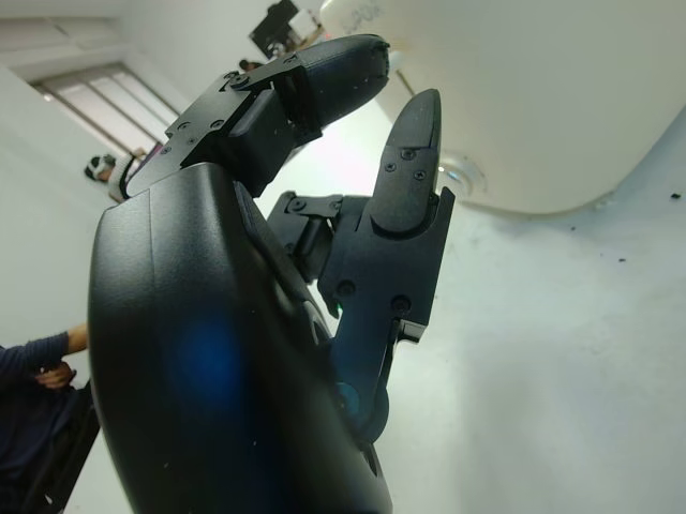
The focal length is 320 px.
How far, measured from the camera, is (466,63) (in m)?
0.142

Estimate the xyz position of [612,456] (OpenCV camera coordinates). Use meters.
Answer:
(0.101, 0.076, 0.113)

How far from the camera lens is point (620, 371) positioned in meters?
0.126

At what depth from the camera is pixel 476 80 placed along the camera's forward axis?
145 millimetres

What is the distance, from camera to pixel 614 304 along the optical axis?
141 millimetres

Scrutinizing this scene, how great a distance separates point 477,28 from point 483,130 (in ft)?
0.151

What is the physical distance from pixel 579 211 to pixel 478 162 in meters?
0.065

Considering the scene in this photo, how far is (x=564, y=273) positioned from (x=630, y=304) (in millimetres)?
30

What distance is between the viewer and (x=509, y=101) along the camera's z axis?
0.476ft

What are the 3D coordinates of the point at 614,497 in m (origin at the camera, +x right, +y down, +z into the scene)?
(0.097, 0.086, 0.105)

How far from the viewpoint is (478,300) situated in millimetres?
184

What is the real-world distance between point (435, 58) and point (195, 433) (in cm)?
16.7

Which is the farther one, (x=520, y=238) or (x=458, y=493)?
(x=520, y=238)

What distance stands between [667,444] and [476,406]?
0.221ft

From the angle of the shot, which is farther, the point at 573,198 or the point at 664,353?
the point at 573,198

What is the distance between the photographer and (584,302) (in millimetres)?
149

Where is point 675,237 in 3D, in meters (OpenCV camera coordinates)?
(0.156, -0.005, 0.141)

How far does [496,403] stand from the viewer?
14.7 cm

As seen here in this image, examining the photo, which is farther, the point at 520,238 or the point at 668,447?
the point at 520,238

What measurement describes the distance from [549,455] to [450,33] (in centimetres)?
17.8

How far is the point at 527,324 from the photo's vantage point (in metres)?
0.159
